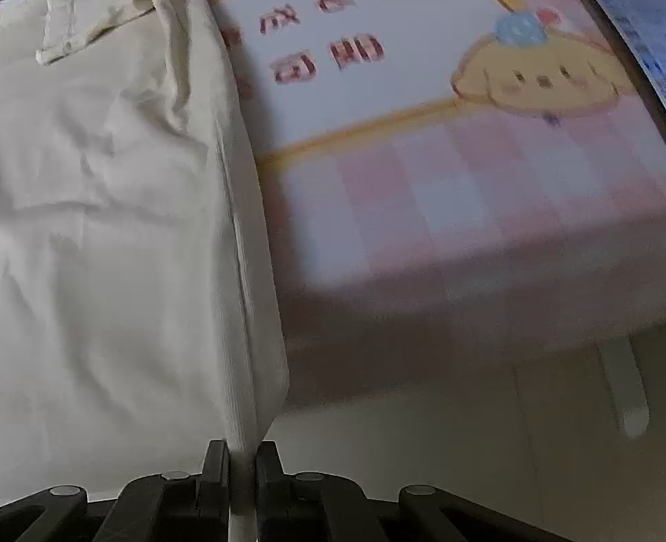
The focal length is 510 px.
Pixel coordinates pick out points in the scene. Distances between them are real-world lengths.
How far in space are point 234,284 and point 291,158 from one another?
85 millimetres

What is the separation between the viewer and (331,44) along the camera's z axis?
0.27m

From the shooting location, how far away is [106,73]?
1.021ft

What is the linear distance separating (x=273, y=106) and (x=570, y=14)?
181 millimetres

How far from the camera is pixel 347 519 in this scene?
0.08m

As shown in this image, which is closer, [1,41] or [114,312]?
[114,312]

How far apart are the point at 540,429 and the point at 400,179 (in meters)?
0.74

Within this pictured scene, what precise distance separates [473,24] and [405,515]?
0.26m

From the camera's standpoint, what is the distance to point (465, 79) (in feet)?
0.75

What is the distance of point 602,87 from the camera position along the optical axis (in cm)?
21.1

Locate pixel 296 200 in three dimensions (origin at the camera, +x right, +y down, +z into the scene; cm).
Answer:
(-1.5, -3.0, 21.4)

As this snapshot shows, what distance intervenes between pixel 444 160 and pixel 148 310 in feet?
0.45

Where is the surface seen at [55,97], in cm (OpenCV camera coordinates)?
(-19.5, -13.4, 31.8)

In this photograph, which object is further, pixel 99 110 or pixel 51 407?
pixel 99 110

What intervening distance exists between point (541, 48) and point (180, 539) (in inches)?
10.41

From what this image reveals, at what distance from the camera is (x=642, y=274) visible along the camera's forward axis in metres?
0.19

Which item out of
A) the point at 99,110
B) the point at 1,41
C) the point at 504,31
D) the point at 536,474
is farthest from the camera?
the point at 536,474

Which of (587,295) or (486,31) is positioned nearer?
(587,295)

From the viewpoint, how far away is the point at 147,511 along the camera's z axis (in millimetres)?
74

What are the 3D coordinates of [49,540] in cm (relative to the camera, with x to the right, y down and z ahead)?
(-4.2, 4.0, 6.0)

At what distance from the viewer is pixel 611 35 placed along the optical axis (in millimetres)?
225

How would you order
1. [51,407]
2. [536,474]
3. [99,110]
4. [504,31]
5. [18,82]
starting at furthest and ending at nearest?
[536,474], [18,82], [99,110], [504,31], [51,407]

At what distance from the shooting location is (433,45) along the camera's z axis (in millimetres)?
248
